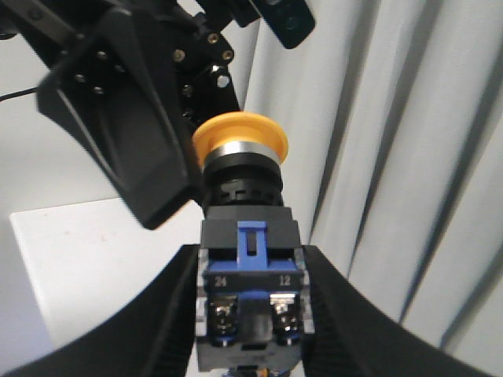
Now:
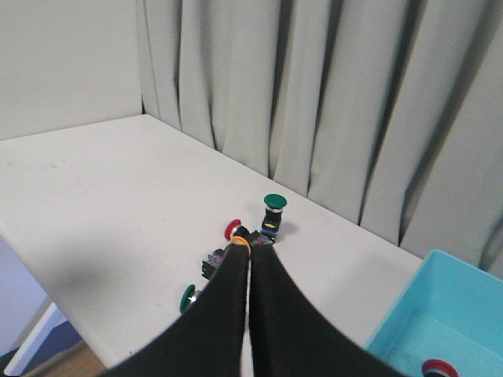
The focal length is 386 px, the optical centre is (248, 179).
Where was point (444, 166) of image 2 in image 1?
[485, 324]
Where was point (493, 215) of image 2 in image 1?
out of view
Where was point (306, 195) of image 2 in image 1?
hidden
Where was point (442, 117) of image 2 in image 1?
[487, 271]
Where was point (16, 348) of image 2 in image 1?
out of view
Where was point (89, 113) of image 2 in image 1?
hidden
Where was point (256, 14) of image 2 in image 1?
[308, 129]
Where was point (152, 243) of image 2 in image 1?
hidden
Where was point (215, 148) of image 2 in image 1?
hidden
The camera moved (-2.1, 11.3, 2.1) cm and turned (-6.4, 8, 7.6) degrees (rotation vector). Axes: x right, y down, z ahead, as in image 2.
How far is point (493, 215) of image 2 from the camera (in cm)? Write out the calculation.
Same point in image 1: out of view, so can't triangulate
Depth by eye ≈ 54.8 cm
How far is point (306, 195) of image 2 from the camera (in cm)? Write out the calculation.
Same point in image 1: hidden, so can't triangulate
Depth by eye ≈ 78.7 cm
